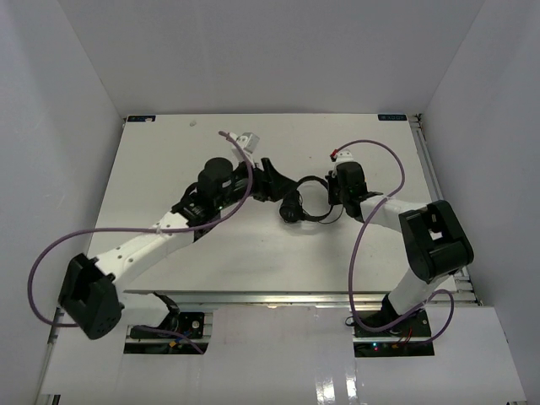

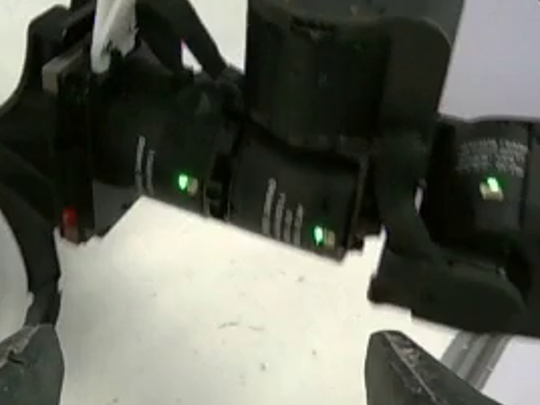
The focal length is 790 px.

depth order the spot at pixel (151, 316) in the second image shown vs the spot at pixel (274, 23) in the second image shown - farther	the spot at pixel (151, 316) in the second image shown
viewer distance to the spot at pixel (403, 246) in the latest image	281 mm
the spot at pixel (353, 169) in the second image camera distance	283 mm
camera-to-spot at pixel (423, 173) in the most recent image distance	275 mm
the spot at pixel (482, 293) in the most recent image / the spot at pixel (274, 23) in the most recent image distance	118 mm
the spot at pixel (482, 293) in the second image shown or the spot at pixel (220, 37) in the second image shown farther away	the spot at pixel (220, 37) in the second image shown
